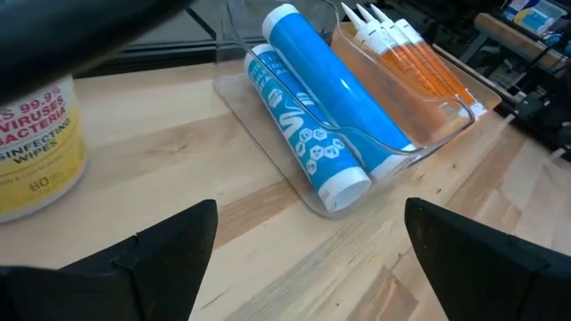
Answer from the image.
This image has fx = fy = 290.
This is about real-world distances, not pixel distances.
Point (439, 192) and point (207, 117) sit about 0.300 metres from each other.
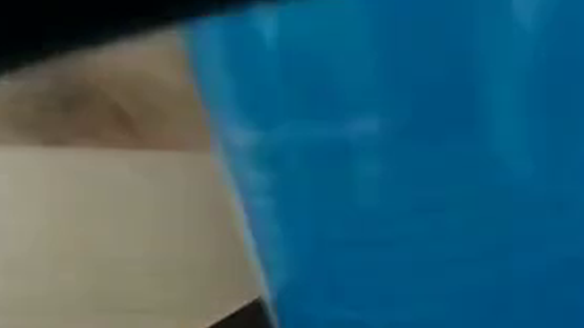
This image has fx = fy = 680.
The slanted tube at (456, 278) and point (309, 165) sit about 0.019 metres from each other.
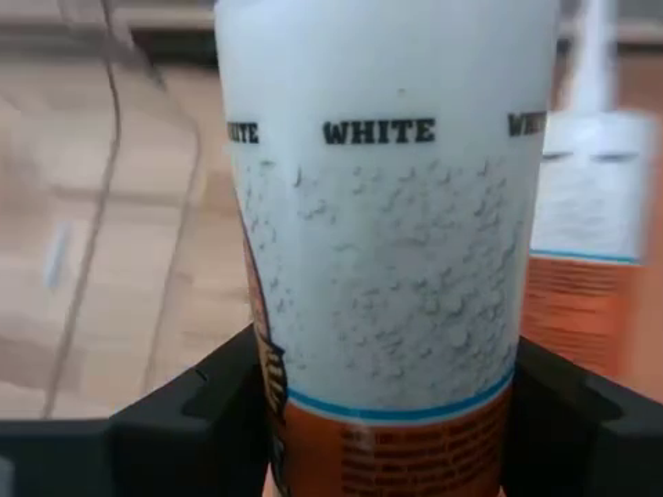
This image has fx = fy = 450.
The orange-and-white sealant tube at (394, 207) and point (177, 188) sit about 0.244 metres from each other.
